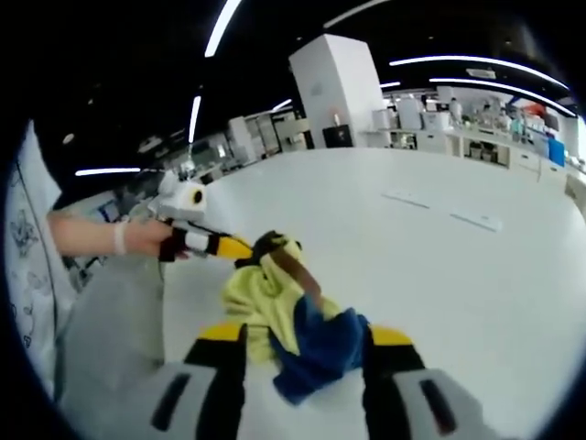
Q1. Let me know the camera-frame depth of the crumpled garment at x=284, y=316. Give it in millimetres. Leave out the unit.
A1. 182

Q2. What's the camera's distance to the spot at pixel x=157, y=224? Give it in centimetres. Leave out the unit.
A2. 25.6

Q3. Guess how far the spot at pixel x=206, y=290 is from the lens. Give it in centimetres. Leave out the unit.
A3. 32.8

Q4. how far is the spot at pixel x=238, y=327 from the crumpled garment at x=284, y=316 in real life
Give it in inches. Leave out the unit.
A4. 3.8

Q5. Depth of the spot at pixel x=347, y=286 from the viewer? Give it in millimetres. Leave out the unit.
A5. 258

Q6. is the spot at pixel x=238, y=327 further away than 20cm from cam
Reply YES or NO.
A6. NO.

